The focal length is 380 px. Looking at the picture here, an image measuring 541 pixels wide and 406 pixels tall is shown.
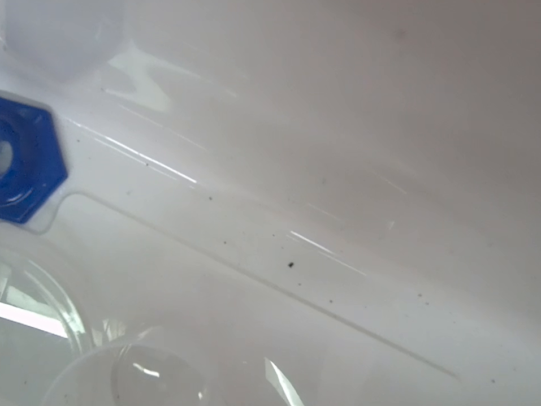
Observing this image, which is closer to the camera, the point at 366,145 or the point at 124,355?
the point at 124,355

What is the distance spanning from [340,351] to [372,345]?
1.3 centimetres

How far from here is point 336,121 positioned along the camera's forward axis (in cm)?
15.5

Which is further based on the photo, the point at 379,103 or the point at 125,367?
the point at 379,103

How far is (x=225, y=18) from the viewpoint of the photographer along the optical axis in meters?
0.15

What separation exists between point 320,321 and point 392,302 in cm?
3.0

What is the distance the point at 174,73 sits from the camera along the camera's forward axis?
0.14 meters

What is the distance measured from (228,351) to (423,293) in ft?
0.27

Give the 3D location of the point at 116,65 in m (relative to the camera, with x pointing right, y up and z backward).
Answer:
(-0.058, 0.047, -0.138)

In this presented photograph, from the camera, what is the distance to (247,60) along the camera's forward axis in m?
0.15

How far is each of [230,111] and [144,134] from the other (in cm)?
3.3

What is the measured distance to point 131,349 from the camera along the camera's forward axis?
13.5cm

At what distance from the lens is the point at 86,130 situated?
13.5cm

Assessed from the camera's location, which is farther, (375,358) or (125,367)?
(375,358)

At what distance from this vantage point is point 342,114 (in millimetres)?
156

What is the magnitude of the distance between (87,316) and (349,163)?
0.11m

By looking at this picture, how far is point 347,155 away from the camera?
0.16 meters

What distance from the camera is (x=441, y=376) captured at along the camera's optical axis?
0.526 ft

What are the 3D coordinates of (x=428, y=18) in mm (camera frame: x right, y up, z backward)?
(60, 66, -165)

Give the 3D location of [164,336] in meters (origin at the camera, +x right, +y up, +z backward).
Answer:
(-0.041, -0.048, -0.138)

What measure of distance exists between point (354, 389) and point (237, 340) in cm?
5.1
